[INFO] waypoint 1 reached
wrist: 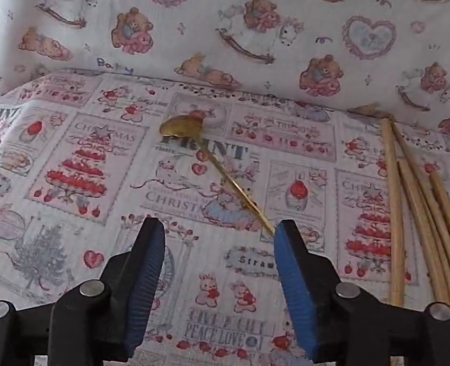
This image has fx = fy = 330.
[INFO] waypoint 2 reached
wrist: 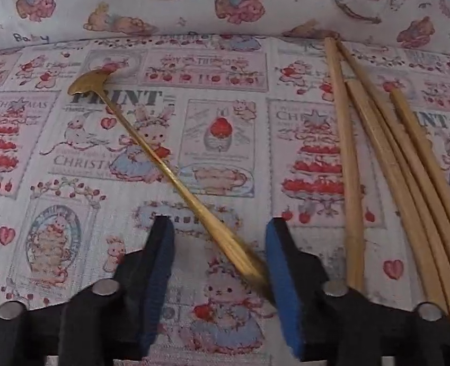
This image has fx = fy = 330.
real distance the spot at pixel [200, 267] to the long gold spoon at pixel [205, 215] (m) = 0.022
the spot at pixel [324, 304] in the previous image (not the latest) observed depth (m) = 0.077
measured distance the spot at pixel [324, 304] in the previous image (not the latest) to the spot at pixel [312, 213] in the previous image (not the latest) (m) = 0.106
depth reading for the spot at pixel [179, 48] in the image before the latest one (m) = 0.203
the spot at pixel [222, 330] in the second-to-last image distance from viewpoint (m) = 0.138
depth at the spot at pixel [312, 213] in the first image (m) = 0.179
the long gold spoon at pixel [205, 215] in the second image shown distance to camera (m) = 0.137
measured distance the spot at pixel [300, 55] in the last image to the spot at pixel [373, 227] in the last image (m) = 0.115
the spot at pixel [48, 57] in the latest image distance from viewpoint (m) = 0.189
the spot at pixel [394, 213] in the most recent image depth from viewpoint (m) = 0.139
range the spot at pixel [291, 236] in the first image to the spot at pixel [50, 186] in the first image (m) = 0.139
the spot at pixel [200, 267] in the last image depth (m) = 0.127
